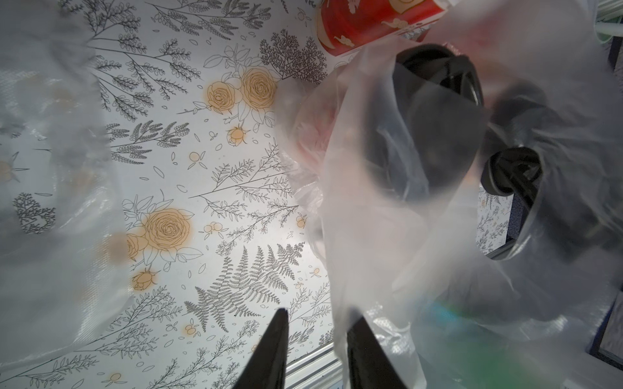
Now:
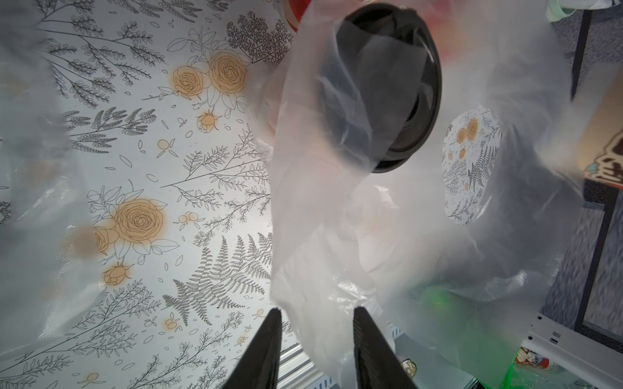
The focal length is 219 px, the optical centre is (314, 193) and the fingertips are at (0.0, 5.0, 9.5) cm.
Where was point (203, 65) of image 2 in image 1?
[235, 81]
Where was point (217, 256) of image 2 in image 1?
[237, 266]
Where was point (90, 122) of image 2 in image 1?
[128, 134]
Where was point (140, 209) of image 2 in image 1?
[168, 218]
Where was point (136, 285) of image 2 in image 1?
[160, 291]
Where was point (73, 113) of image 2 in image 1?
[114, 125]
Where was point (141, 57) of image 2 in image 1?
[179, 73]
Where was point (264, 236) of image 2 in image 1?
[283, 247]
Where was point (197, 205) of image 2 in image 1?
[222, 215]
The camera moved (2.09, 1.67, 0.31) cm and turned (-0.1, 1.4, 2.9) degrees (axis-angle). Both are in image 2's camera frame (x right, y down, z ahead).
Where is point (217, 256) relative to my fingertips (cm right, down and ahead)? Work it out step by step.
In image 1: (237, 266)
Lens distortion: small
Corrected for the turn = (237, 266) rotated by (0.1, -1.4, -2.9) degrees = (235, 270)
Parallax in x = 235 - 217 = 18 px
Pixels from centre = 235 - 314 = -79 px
Depth = (focal length * move right - pixels from centre * move ahead) / parallax = (219 * 2.09 - (-79) * 0.31) / 18 = (457.71 - (-24.49)) / 18 = 482.2 / 18 = 26.8 cm
Right of the camera ~ -11.9 cm
Down from the camera ~ 7.3 cm
From the fingertips = (right, down, depth) - fingertips = (-11.9, 7.3, 26.8) - (0.0, 5.0, 9.5) = (-11.9, 2.3, 17.3) cm
Is that point where the fingertips would close? no
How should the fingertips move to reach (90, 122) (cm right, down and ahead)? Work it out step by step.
In image 1: (128, 134)
Lens distortion: small
Corrected for the turn = (128, 134) rotated by (0.1, -1.4, -2.9) degrees = (116, 142)
Parallax in x = 116 - 90 = 26 px
Pixels from centre = 116 - 314 = -198 px
Depth = (focal length * move right - pixels from centre * move ahead) / parallax = (219 * 2.09 - (-198) * 0.31) / 26 = (457.71 - (-61.38)) / 26 = 519.09 / 26 = 20.0 cm
Right of the camera ~ -20.6 cm
Down from the camera ~ -6.1 cm
From the fingertips = (right, down, depth) - fingertips = (-20.6, -6.1, 20.0) - (0.0, 5.0, 9.5) = (-20.6, -11.1, 10.5) cm
Is that point where the fingertips would close? no
